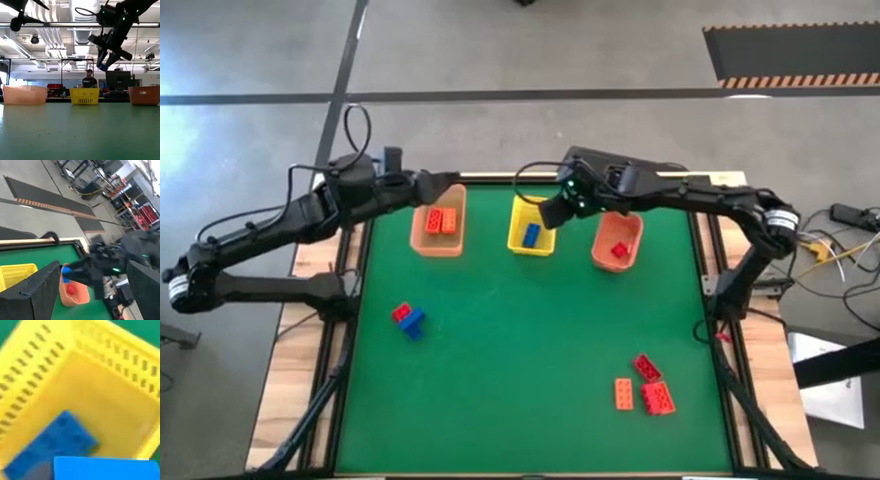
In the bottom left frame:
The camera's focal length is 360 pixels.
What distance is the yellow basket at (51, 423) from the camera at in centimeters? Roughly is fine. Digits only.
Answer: 25
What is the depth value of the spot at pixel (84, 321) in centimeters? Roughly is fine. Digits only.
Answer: 24
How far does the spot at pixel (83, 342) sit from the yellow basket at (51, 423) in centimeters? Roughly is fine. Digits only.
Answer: 6
